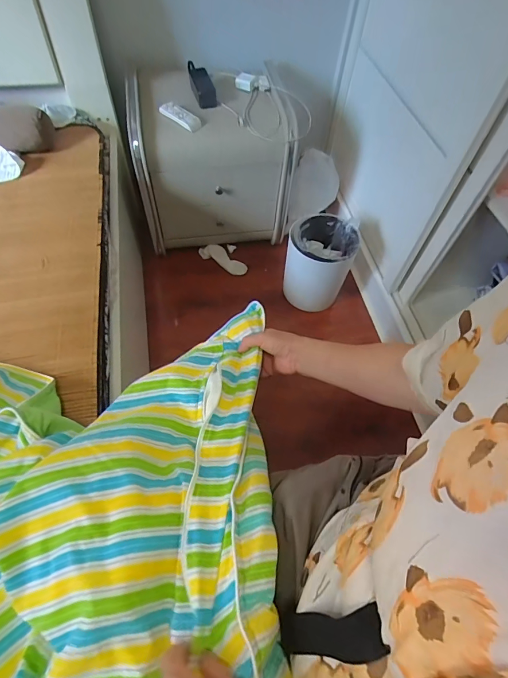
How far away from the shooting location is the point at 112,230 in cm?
94.7

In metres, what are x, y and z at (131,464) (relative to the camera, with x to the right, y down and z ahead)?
(-0.152, 0.156, 0.455)

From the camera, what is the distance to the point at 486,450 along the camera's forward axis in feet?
0.745

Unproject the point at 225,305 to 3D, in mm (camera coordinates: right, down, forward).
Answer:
(-108, -127, 1396)

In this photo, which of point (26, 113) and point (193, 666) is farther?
point (26, 113)

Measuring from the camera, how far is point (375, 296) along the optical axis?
131.4 cm

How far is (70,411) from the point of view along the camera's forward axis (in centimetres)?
63.9

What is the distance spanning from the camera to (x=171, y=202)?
117.1 cm

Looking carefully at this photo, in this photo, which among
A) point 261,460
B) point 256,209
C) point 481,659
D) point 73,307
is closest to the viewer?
point 481,659

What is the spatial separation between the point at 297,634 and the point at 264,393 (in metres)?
0.750

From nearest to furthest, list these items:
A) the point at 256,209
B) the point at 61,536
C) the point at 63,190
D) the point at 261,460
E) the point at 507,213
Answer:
the point at 61,536 → the point at 261,460 → the point at 507,213 → the point at 63,190 → the point at 256,209

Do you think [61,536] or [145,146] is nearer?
[61,536]

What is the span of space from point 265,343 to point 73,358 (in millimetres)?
386

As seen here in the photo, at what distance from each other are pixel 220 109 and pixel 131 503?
1.148m

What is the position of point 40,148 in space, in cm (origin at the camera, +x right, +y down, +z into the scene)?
(-58.3, -52.0, 100.6)

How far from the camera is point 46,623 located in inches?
14.95

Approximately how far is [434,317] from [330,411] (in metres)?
0.562

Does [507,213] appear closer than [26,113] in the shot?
Yes

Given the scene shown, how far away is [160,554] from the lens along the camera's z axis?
397 millimetres

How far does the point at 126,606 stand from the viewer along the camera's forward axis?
36.6 cm

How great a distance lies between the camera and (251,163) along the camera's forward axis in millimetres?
1136

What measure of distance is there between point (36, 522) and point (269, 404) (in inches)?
29.83

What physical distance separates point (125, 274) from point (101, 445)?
2.846ft
